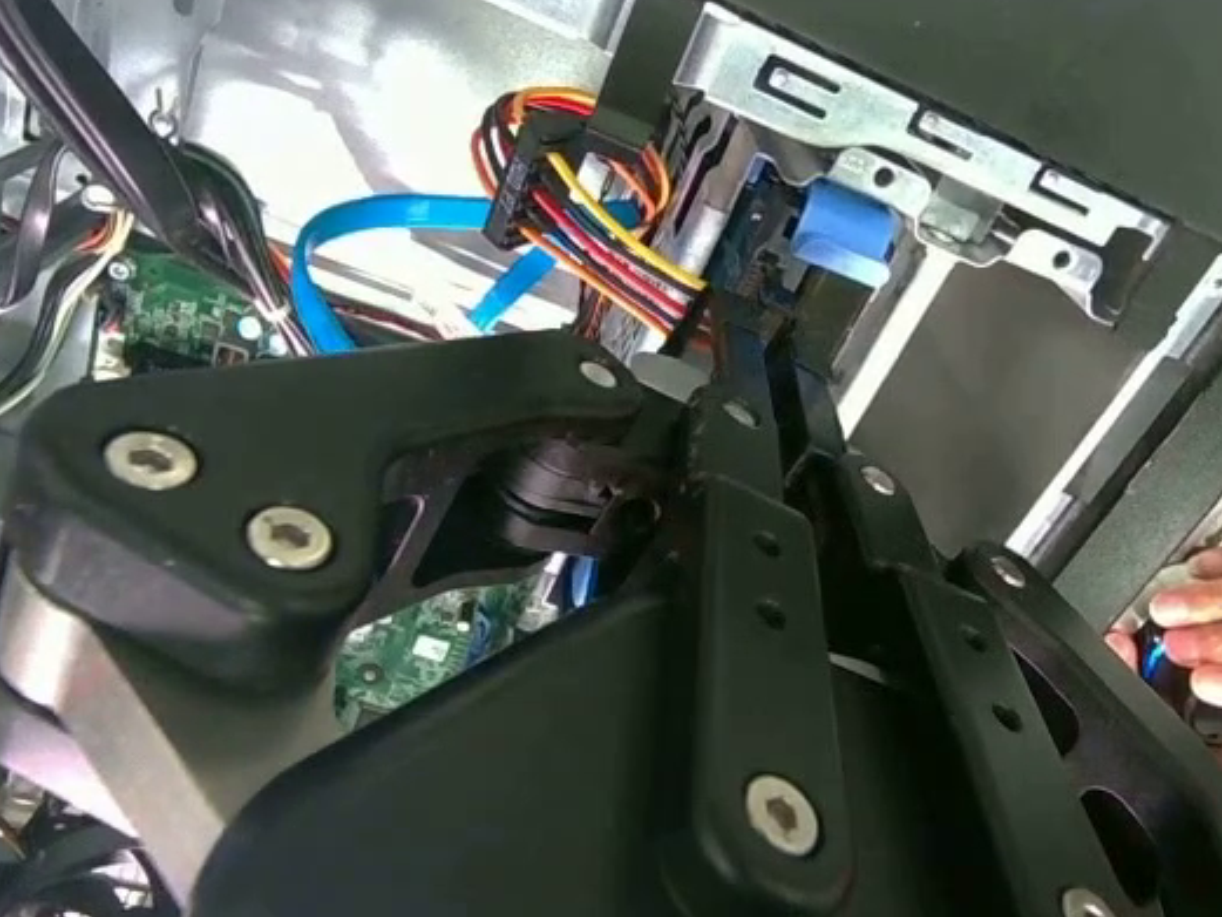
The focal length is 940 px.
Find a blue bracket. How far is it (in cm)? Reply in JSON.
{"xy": [845, 231], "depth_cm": 15.5}
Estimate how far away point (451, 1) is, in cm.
28.0
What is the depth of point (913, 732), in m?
0.087
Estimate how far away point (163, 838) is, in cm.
6.4
